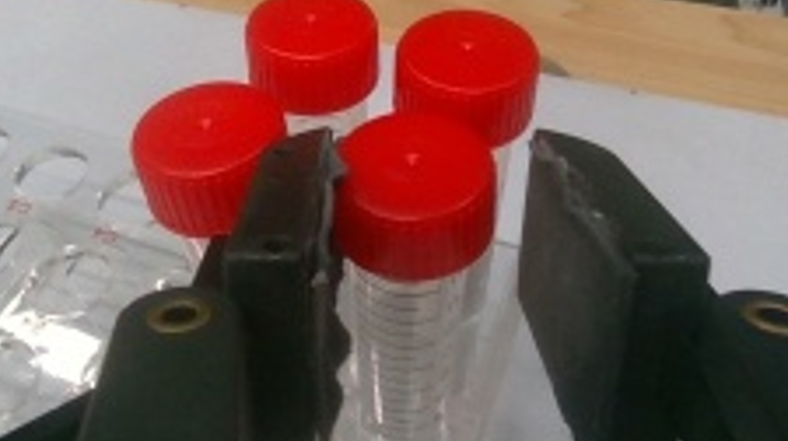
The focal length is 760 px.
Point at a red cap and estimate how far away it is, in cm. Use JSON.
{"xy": [204, 134], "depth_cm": 8.5}
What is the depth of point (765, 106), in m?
0.308
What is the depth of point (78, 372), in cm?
14.3
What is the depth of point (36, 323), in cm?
15.1
